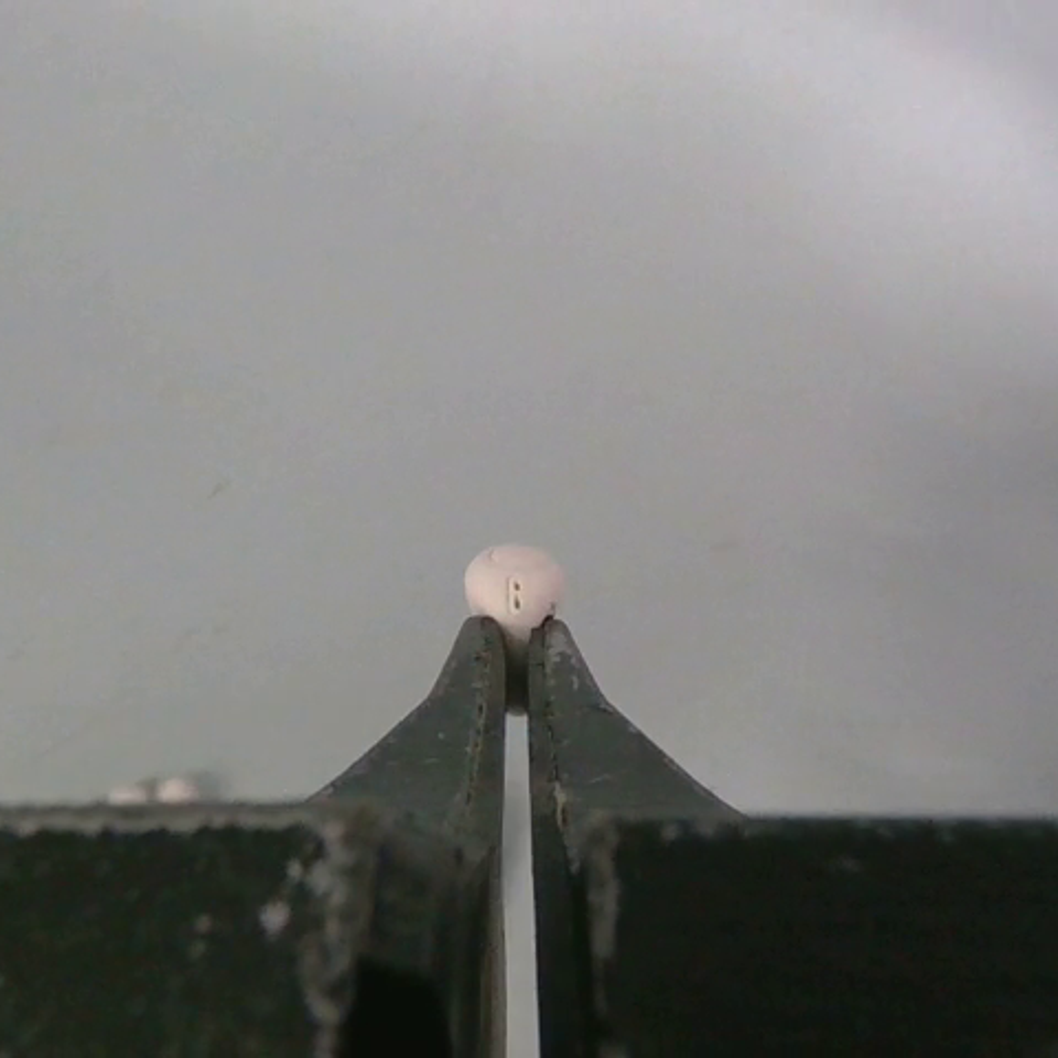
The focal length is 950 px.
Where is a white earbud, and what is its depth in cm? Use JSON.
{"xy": [512, 574], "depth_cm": 14.1}
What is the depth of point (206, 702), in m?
0.33
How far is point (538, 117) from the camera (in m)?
0.39
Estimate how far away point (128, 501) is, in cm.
32.4
